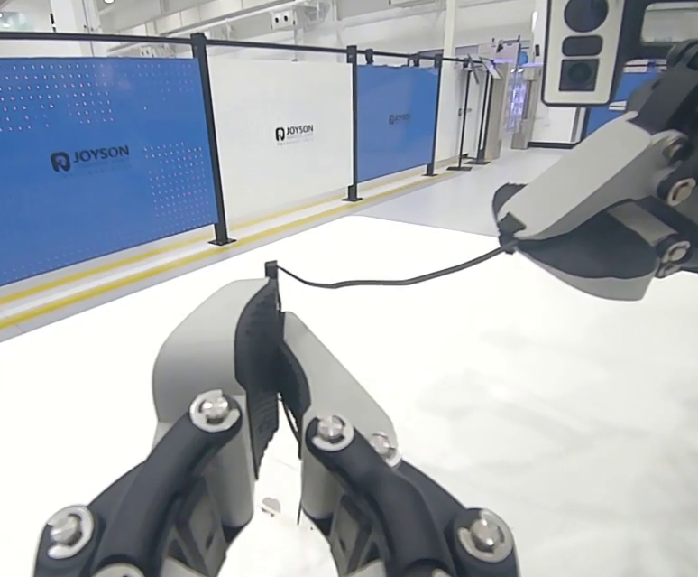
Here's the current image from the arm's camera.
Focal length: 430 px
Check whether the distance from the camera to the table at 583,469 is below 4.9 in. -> no
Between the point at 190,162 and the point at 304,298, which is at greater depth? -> the point at 190,162
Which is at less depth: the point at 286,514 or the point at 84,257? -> the point at 286,514
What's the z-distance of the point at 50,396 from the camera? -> roughly 12.5 in
